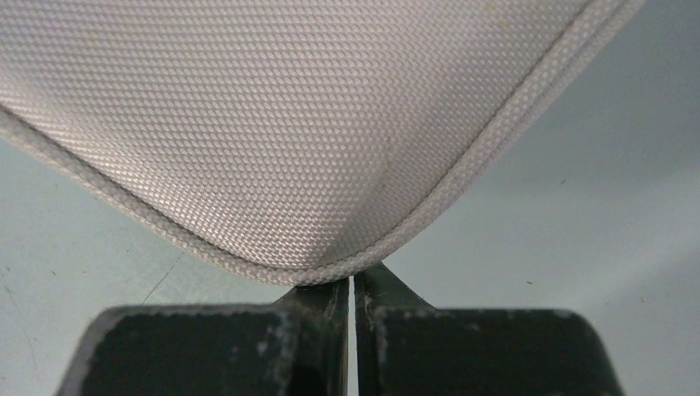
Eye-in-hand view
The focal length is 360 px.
Question: Pixel (514, 275) is how far from the camera?
A) 11.9 inches
B) 7.4 inches
C) 19.4 inches
D) 31.4 inches
Answer: B

Question: What's the 3D distance pixel (516, 121) to pixel (425, 286)?
A) 7.9 inches
B) 12.7 inches
C) 3.1 inches
D) 5.0 inches
Answer: D

Question: Distance of pixel (425, 286) from the lens?
A) 50.9 inches
B) 14.3 inches
C) 27.0 inches
D) 7.6 inches
Answer: D

Question: camera to pixel (233, 66) distance pls
A) 0.3 inches
B) 3.3 inches
C) 0.7 inches
D) 1.5 inches
Answer: B

Question: Depth of pixel (384, 205) from the viewer?
A) 1.8 inches
B) 3.5 inches
Answer: B

